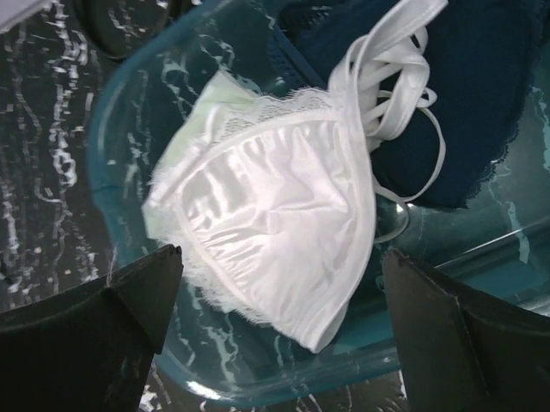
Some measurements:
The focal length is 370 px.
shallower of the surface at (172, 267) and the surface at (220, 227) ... The surface at (172, 267)
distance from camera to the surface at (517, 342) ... 5.6 cm
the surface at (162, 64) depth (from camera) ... 27.1 cm
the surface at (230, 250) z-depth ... 25.3 cm
